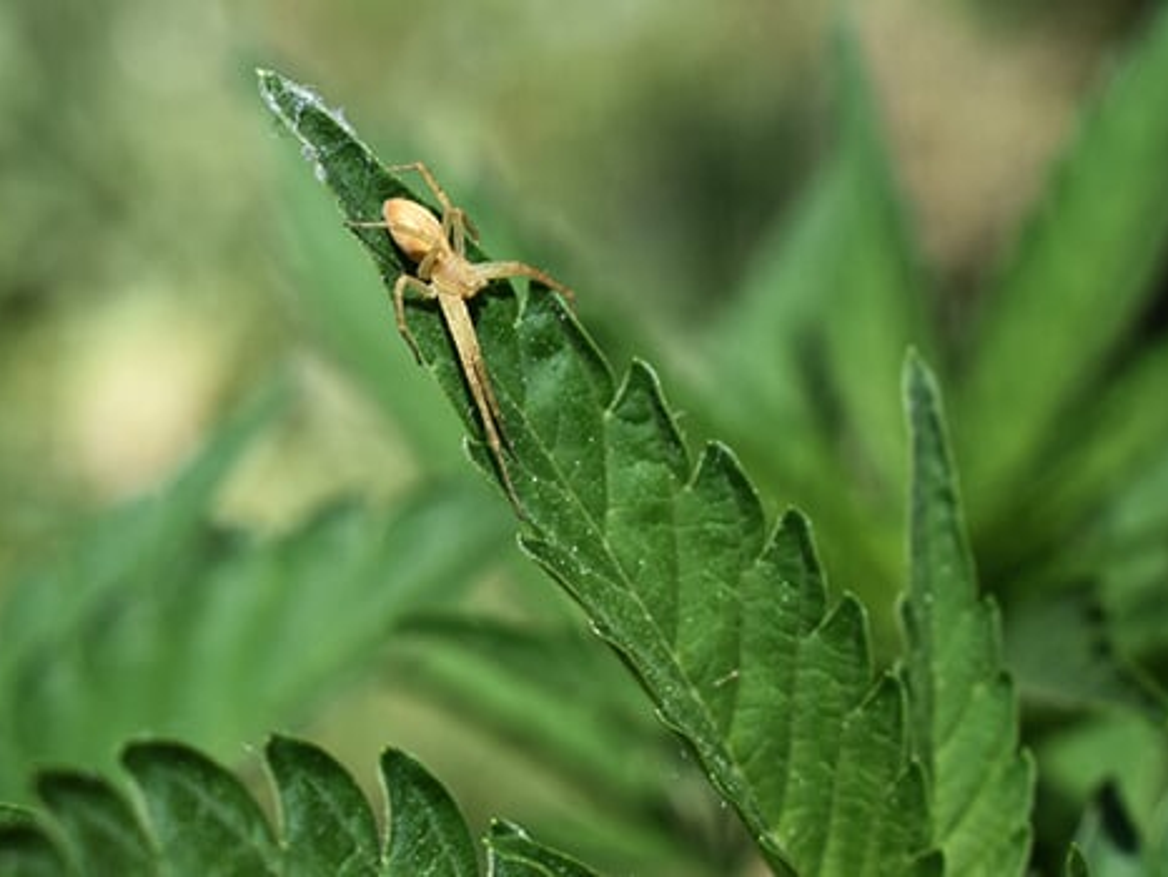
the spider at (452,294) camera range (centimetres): 24.8
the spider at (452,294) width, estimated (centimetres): 1.1
